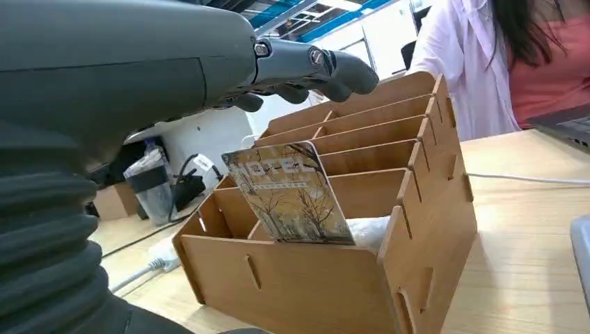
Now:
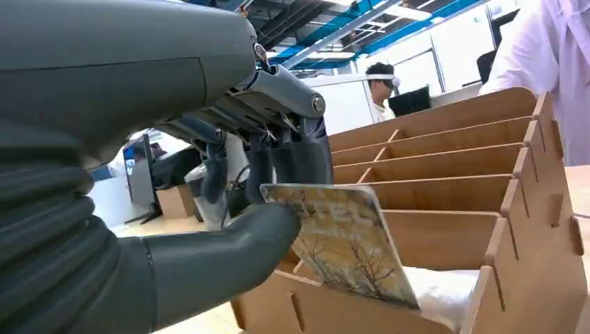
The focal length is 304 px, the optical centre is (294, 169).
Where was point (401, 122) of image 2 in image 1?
[334, 104]
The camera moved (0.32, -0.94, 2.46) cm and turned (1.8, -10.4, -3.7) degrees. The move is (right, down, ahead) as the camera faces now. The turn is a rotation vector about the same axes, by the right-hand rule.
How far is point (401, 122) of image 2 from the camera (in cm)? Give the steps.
Same point in image 1: (334, 104)
Lens distortion: small
Without the rotation = (334, 104) rotated by (-1.8, 10.4, 3.7) degrees = (396, 116)
Disparity in y = 116 - 122 = -6 px, too small to triangulate
Estimated depth ≈ 26.4 cm
